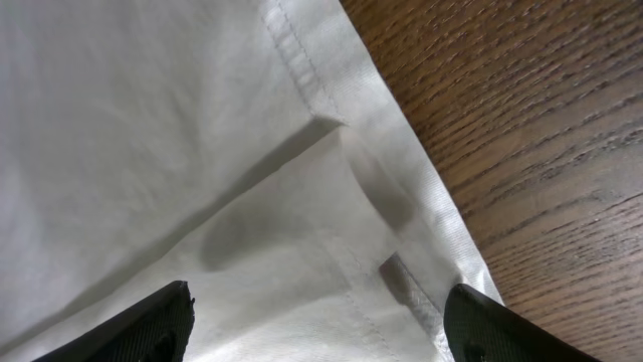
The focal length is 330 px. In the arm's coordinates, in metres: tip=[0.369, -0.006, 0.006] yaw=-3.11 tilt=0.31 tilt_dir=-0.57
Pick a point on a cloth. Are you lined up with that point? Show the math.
Cloth: at (193, 172)
Going straight down, the gripper lands at: (326, 281)
Gap right in the image ≈ -0.048 m
Gap up in the image ≈ 0.033 m
Image right, in the arm's axes = (cos(yaw), sin(yaw)) = (cos(-3.11), sin(-3.11)) = (-1.000, -0.032)
Image up, in the arm's axes = (-sin(yaw), cos(yaw)) = (0.032, -1.000)
Move = gap right × image right + gap up × image up = -0.048 × (-1.000, -0.032) + 0.033 × (0.032, -1.000) = (0.049, -0.031) m
Target = tip + move = (0.369, -0.006) + (0.049, -0.031) = (0.418, -0.037) m
Distance to move = √(0.049² + (-0.031)²) = 0.058 m
Lined up (within 0.02 m)? 0.058 ≥ 0.02, so no
